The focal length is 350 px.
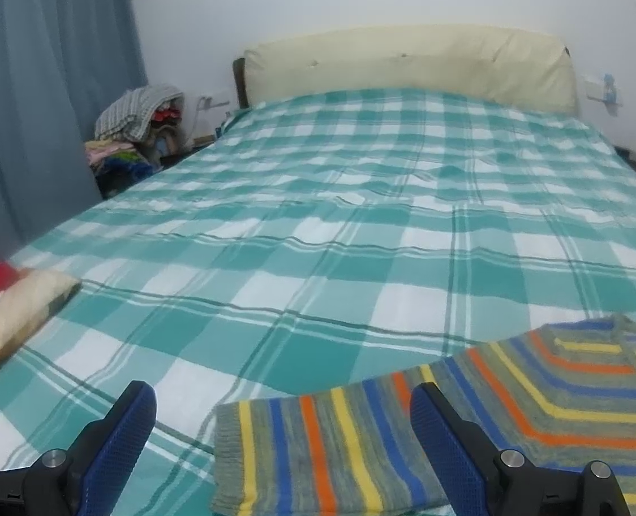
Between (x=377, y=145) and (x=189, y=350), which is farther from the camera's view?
(x=377, y=145)

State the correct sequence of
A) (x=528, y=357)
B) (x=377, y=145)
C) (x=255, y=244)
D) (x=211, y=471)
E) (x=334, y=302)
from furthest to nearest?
(x=377, y=145) > (x=255, y=244) > (x=334, y=302) > (x=528, y=357) > (x=211, y=471)

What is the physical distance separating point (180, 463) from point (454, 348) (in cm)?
25.4

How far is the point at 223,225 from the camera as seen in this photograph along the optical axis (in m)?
0.628

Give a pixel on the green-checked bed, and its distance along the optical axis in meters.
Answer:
(342, 266), 0.444 meters

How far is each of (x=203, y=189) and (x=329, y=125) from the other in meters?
0.630

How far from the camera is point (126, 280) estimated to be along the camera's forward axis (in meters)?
0.489

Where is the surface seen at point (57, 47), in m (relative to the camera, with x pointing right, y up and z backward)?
(-1.356, 1.216, -1.251)

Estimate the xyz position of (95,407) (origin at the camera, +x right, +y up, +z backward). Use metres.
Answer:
(-0.213, -0.142, -0.265)

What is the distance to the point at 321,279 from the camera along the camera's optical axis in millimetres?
424

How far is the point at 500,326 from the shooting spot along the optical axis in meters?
0.310

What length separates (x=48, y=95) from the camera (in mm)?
1235

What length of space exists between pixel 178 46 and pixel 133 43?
383 mm

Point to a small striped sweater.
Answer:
(625,413)

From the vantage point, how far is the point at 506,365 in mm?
268

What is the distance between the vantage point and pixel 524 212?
542 mm

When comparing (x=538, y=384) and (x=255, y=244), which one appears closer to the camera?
(x=538, y=384)

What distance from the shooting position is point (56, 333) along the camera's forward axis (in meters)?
0.382

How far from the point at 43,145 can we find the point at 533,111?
7.398 ft
